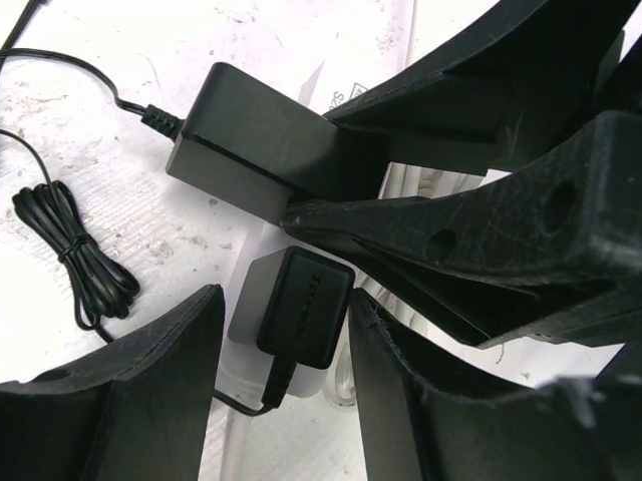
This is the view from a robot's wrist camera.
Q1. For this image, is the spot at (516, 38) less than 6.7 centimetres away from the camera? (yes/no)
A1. no

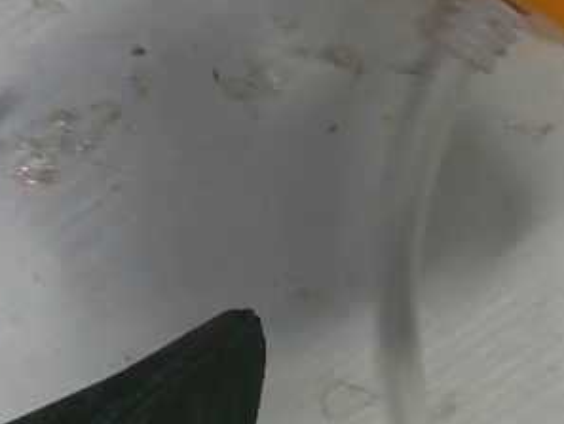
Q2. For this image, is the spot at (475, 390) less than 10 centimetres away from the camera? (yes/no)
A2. no

